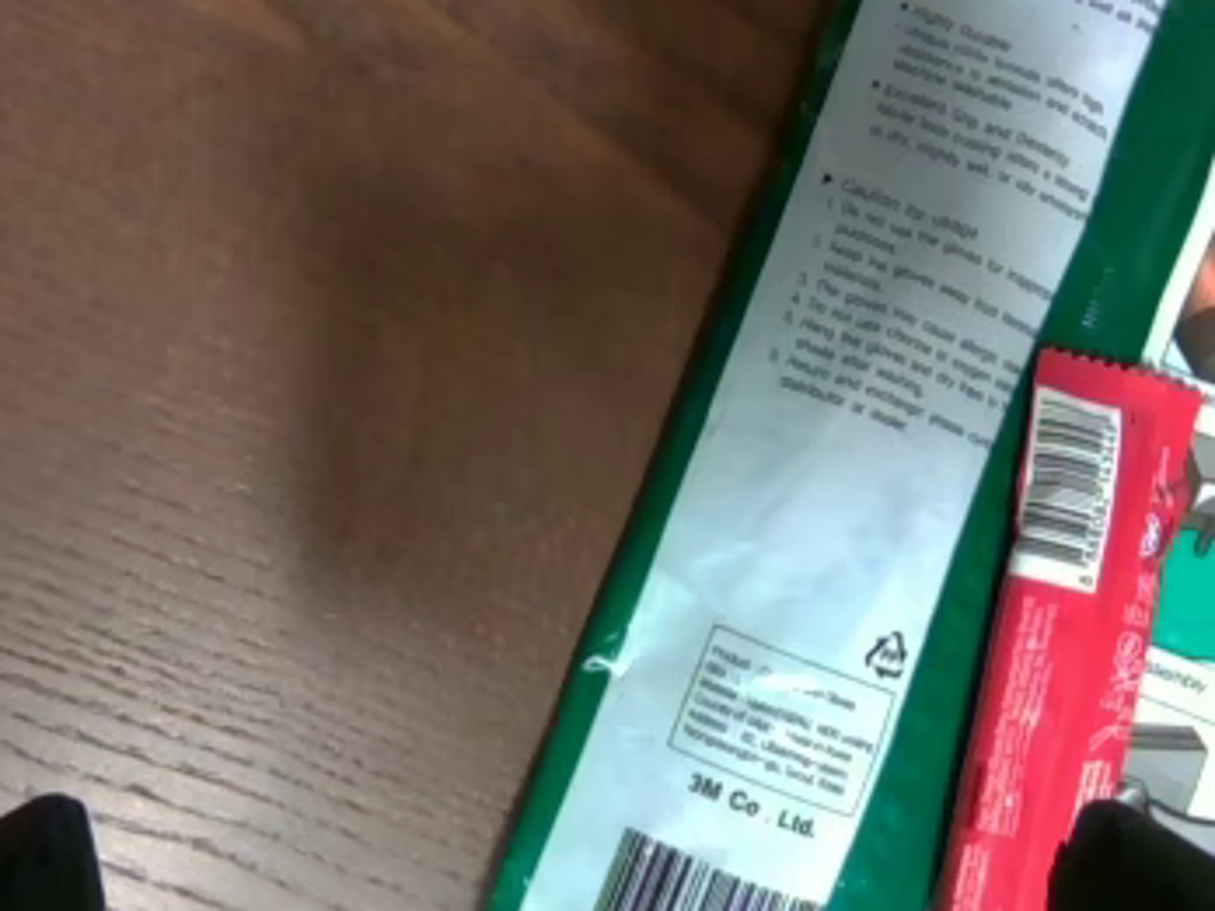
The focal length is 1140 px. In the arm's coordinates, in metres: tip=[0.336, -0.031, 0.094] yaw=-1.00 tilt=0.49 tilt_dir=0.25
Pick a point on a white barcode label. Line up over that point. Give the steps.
White barcode label: at (1073, 424)
Going straight down, the gripper lands at: (465, 657)
Offset right in the image ≈ 0.102 m
Offset up in the image ≈ 0.041 m
Image right, in the arm's axes = (cos(yaw), sin(yaw)) = (cos(-1.00), sin(-1.00)) = (0.540, -0.841)
Image up, in the arm's axes = (-sin(yaw), cos(yaw)) = (0.841, 0.540)
Move = offset right × image right + offset up × image up = 0.102 × (0.540, -0.841) + 0.041 × (0.841, 0.540) = (0.090, -0.064) m
New position = tip + move = (0.336, -0.031) + (0.090, -0.064) = (0.426, -0.095) m
Distance to move = √(0.090² + (-0.064)²) = 0.110 m
Lined up already (within 0.02 m)? 0.110 ≥ 0.02, so no
